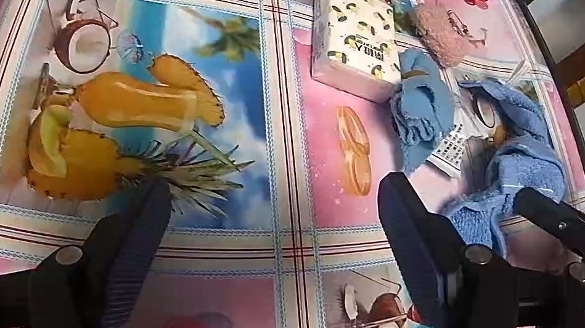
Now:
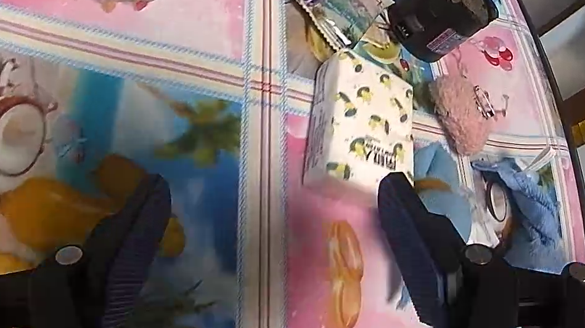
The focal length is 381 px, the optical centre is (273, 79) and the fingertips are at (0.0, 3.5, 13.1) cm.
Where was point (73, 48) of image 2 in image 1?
out of view
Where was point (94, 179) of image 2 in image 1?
[150, 72]
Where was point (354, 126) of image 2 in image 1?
[346, 27]
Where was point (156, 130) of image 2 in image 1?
[196, 37]
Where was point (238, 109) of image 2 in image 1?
[256, 23]
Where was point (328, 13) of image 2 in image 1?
out of view
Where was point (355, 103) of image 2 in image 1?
[345, 12]
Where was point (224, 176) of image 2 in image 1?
[250, 67]
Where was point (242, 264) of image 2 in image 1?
[270, 133]
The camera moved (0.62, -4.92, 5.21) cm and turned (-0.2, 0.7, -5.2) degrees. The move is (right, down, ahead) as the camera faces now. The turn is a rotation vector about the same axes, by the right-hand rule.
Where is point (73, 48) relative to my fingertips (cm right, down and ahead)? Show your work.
Same point in image 1: out of view, so can't triangulate
Depth by eye ≈ 15.3 cm
Right of the camera ≈ -8.9 cm
Down from the camera ≈ -1.4 cm
Offset = (right, down, depth) - fingertips = (-8.9, -1.4, 15.3) - (0.0, 3.5, 13.1) = (-8.9, -4.9, 2.2) cm
Between the fingers? no
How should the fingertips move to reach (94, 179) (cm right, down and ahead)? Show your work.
Same point in image 1: (150, 72)
Lens distortion: too large to triangulate
Depth by eye ≈ 13.3 cm
Right of the camera ≈ -7.0 cm
Down from the camera ≈ 3.9 cm
Offset = (right, down, depth) - fingertips = (-7.0, 3.9, 13.3) - (0.0, 3.5, 13.1) = (-7.0, 0.4, 0.2) cm
Between the fingers? no
